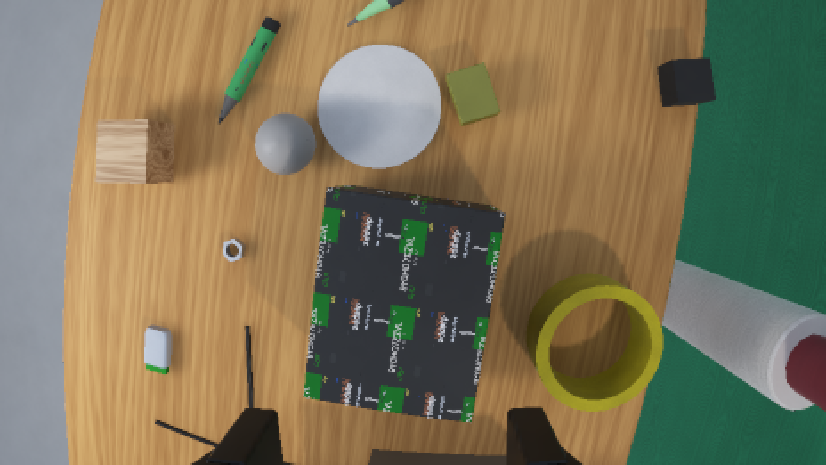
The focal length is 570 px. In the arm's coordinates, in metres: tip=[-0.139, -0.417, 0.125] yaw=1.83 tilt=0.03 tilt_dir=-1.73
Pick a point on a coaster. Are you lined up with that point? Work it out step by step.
Coaster: pixel (380, 106)
Where the gripper would land: (421, 290)
Offset right in the picture: about -0.032 m
Offset up in the picture: about 0.120 m
Picture right, in the arm's axes = (cos(yaw), sin(yaw)) = (cos(1.83), sin(1.83)) = (-0.256, 0.967)
Picture up, in the arm's axes = (-sin(yaw), cos(yaw)) = (-0.967, -0.256)
Move = offset right * picture right + offset up * picture up = -0.032 * (-0.256, 0.967) + 0.120 * (-0.967, -0.256) = (-0.108, -0.062) m
Target = tip + move = (-0.139, -0.417) + (-0.108, -0.062) = (-0.247, -0.479) m
Distance to move = sqrt((-0.108)^2 + (-0.062)^2) = 0.125 m
Lined up (within 0.02 m)? 0.125 >= 0.02, so no
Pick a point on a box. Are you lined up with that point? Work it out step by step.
Box: pixel (401, 301)
Where the gripper would land: (421, 290)
Offset right in the picture: about -0.013 m
Offset up in the picture: about -0.007 m
Picture right, in the arm's axes = (cos(yaw), sin(yaw)) = (cos(1.83), sin(1.83)) = (-0.256, 0.967)
Picture up, in the arm's axes = (-sin(yaw), cos(yaw)) = (-0.967, -0.256)
Move = offset right * picture right + offset up * picture up = -0.013 * (-0.256, 0.967) + (-0.007) * (-0.967, -0.256) = (0.010, -0.011) m
Target = tip + move = (-0.139, -0.417) + (0.010, -0.011) = (-0.129, -0.428) m
Distance to move = sqrt(0.010^2 + (-0.011)^2) = 0.015 m
Lined up (within 0.02 m)? 0.015 < 0.02, so yes
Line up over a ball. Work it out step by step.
Ball: pixel (285, 143)
Where the gripper would land: (421, 290)
Offset right in the picture: about -0.094 m
Offset up in the picture: about 0.092 m
Picture right, in the arm's axes = (cos(yaw), sin(yaw)) = (cos(1.83), sin(1.83)) = (-0.256, 0.967)
Picture up, in the arm's axes = (-sin(yaw), cos(yaw)) = (-0.967, -0.256)
Move = offset right * picture right + offset up * picture up = -0.094 * (-0.256, 0.967) + 0.092 * (-0.967, -0.256) = (-0.065, -0.114) m
Target = tip + move = (-0.139, -0.417) + (-0.065, -0.114) = (-0.204, -0.531) m
Distance to move = sqrt((-0.065)^2 + (-0.114)^2) = 0.131 m
Already lined up (within 0.02 m)? 0.131 >= 0.02, so no
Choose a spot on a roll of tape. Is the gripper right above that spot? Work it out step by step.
Roll of tape: pixel (615, 376)
Where the gripper would land: (421, 290)
Offset right in the picture: about 0.143 m
Offset up in the picture: about -0.088 m
Picture right, in the arm's axes = (cos(yaw), sin(yaw)) = (cos(1.83), sin(1.83)) = (-0.256, 0.967)
Picture up, in the arm's axes = (-sin(yaw), cos(yaw)) = (-0.967, -0.256)
Move = offset right * picture right + offset up * picture up = 0.143 * (-0.256, 0.967) + (-0.088) * (-0.967, -0.256) = (0.048, 0.161) m
Target = tip + move = (-0.139, -0.417) + (0.048, 0.161) = (-0.091, -0.256) m
Distance to move = sqrt(0.048^2 + 0.161^2) = 0.168 m
Lined up (within 0.02 m)? 0.168 >= 0.02, so no
